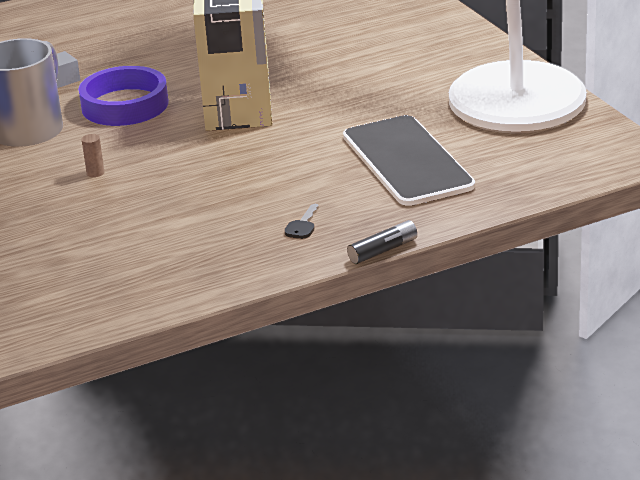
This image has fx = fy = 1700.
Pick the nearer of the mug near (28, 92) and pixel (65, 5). The mug near (28, 92)
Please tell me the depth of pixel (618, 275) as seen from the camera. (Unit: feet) ~9.0 feet
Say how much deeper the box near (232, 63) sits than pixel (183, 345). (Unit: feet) ~0.8 feet
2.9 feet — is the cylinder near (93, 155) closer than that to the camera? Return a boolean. False
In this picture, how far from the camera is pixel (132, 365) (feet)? ~4.7 feet
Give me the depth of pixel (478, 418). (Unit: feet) ~8.4 feet
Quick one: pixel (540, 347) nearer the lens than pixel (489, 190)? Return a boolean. False
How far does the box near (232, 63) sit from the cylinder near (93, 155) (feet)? ~0.5 feet
